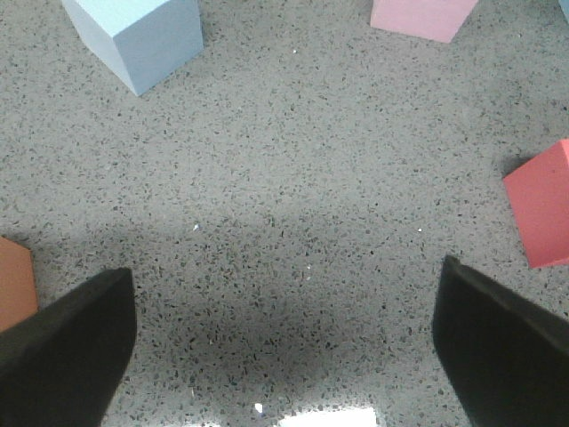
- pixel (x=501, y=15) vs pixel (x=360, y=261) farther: pixel (x=501, y=15)
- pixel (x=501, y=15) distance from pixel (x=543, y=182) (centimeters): 16.2
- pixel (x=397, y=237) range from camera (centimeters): 27.9
